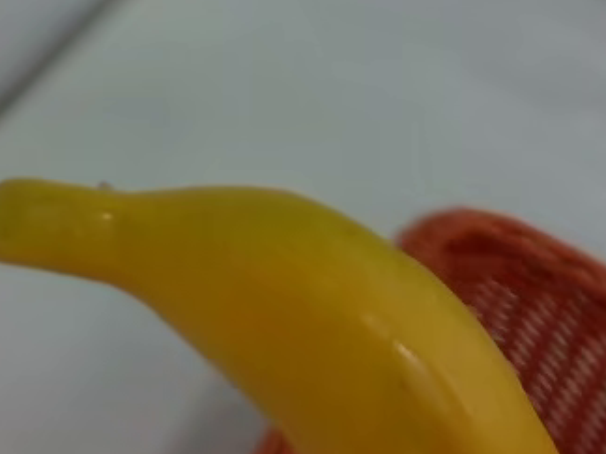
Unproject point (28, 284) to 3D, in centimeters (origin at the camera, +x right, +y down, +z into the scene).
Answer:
(-12.3, 2.6, 50.5)

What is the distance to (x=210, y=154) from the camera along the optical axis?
0.551m

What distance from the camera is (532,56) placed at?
0.599 meters

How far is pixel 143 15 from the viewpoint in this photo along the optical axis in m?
0.602

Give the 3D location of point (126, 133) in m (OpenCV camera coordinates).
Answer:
(-0.087, -0.046, 0.556)

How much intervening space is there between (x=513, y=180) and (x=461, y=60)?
7.9 centimetres

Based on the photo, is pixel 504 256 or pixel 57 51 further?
pixel 57 51

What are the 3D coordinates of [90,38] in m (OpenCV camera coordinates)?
(-0.111, -0.099, 0.591)

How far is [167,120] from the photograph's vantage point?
0.561 meters

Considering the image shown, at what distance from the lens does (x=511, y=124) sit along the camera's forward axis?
1.877ft

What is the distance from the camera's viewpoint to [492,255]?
16.38 inches

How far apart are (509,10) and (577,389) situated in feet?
0.822

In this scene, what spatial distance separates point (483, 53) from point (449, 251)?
0.215m

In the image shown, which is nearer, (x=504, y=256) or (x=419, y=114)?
(x=504, y=256)

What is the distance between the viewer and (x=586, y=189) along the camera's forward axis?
0.552 metres

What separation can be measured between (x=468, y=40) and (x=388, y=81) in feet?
0.172

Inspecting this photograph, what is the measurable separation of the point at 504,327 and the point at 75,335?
0.183 m

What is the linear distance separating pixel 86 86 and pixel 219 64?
0.069 m

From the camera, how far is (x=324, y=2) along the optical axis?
61.3 centimetres

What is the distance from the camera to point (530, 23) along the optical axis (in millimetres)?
613

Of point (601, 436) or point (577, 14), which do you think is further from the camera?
point (577, 14)
